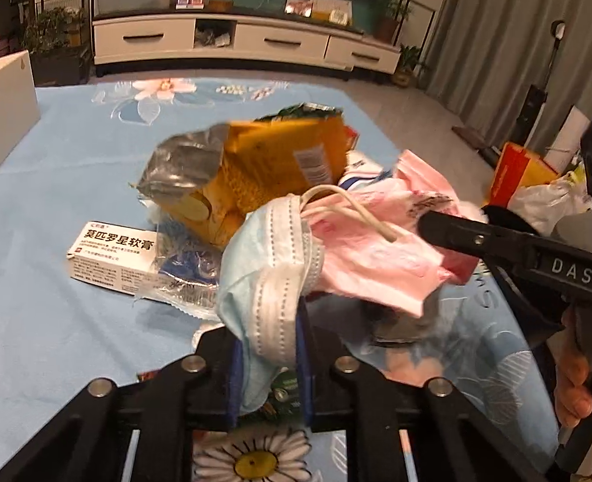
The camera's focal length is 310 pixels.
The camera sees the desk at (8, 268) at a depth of 175mm.
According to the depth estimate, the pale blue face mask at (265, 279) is 105mm from the camera.
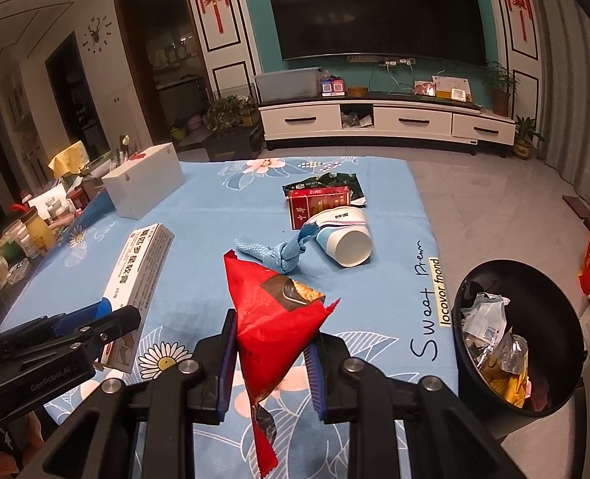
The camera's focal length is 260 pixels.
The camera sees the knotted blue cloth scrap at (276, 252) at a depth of 322mm.
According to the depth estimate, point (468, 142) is 1570mm from the camera.
